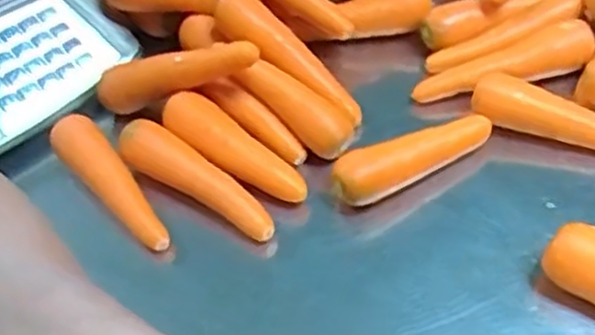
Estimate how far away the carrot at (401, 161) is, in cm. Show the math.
Opposite edges: (332, 183), (490, 135)
Real size ≈ 14.9 cm
Size in the image = √((490 - 332)² + (183 - 135)²) = 165 px
Focal length ≈ 720 px
Depth = focal length · real size / size in the image = 720 · 14.9 / 165 = 65.0 cm
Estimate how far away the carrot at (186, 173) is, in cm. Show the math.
Opposite edges: (119, 134), (274, 226)
Real size ≈ 16.2 cm
Size in the image = √((274 - 119)² + (226 - 134)²) = 180 px
Depth = focal length · real size / size in the image = 720 · 16.2 / 180 = 64.8 cm
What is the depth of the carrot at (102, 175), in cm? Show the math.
Opposite edges: (56, 121), (170, 243)
Real size ≈ 15.1 cm
Size in the image = √((170 - 56)² + (243 - 121)²) = 167 px
Depth = focal length · real size / size in the image = 720 · 15.1 / 167 = 65.1 cm
